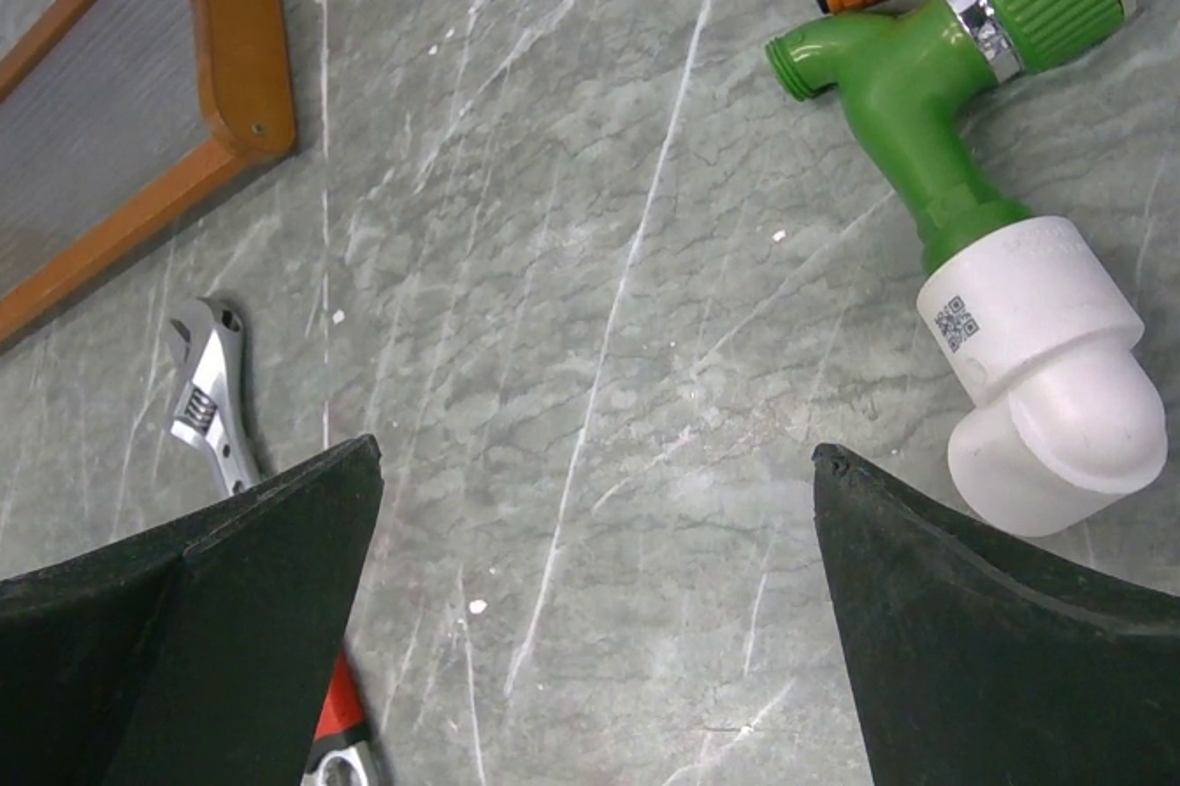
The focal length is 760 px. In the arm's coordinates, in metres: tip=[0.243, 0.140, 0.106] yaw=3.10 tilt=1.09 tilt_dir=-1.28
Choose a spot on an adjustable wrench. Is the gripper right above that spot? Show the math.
Adjustable wrench: at (204, 325)
Going straight down, the gripper lands at: (775, 457)
Error right in the image ~ -0.275 m
Error up in the image ~ 0.064 m
Image right, in the arm's axes = (cos(yaw), sin(yaw)) = (cos(3.10), sin(3.10)) = (-0.999, 0.042)
Image up, in the arm's axes = (-sin(yaw), cos(yaw)) = (-0.042, -0.999)
Move = error right * image right + error up * image up = -0.275 * (-0.999, 0.042) + 0.064 * (-0.042, -0.999) = (0.272, -0.075) m
Target = tip + move = (0.243, 0.140) + (0.272, -0.075) = (0.515, 0.065) m
Length of the move = sqrt(0.272**2 + (-0.075)**2) = 0.282 m
Lined up (within 0.02 m)? 0.282 >= 0.02, so no
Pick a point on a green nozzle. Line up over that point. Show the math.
Green nozzle: at (1031, 4)
Going straight down, the gripper lands at: (775, 457)
Error right in the image ~ 0.079 m
Error up in the image ~ 0.103 m
Image right, in the arm's axes = (cos(yaw), sin(yaw)) = (cos(3.10), sin(3.10)) = (-0.999, 0.042)
Image up, in the arm's axes = (-sin(yaw), cos(yaw)) = (-0.042, -0.999)
Move = error right * image right + error up * image up = 0.079 * (-0.999, 0.042) + 0.103 * (-0.042, -0.999) = (-0.083, -0.100) m
Target = tip + move = (0.243, 0.140) + (-0.083, -0.100) = (0.160, 0.040) m
Length of the move = sqrt((-0.083)**2 + (-0.100)**2) = 0.130 m
Lined up already (within 0.02 m)? 0.130 >= 0.02, so no
